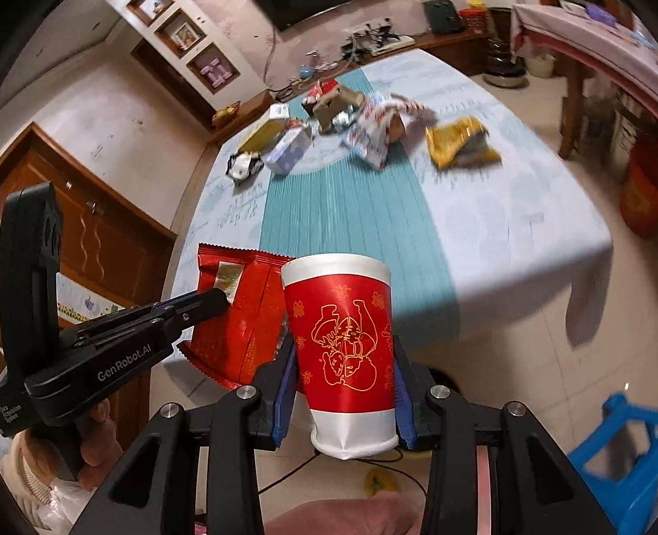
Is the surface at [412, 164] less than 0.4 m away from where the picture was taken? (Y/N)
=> Y.
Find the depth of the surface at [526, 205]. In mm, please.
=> 190 mm.
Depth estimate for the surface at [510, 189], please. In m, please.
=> 0.205 m.
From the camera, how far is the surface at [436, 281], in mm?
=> 203 mm.
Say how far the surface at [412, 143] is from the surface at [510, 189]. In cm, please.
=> 14.3 cm.
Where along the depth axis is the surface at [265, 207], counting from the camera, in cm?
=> 37.2 cm.
